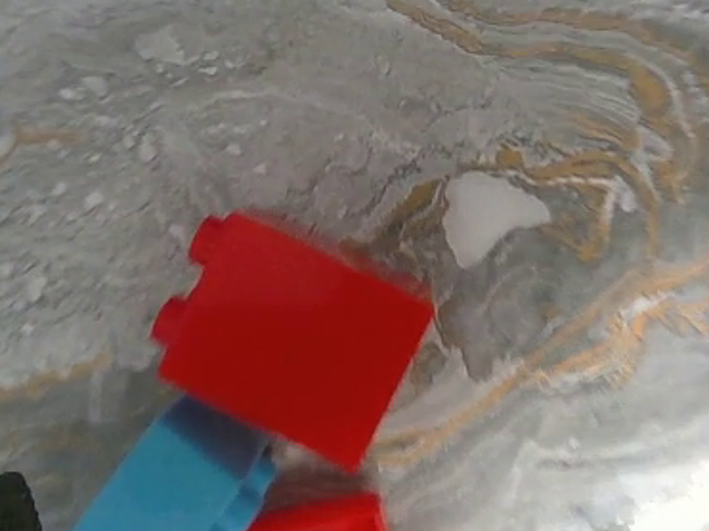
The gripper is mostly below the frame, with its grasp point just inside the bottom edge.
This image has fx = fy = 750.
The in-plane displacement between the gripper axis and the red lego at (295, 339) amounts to 1.7 cm to the left and 0.3 cm up.
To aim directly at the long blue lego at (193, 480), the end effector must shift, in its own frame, down.
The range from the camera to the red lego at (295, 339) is 12.7 cm.
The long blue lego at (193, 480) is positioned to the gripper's left.
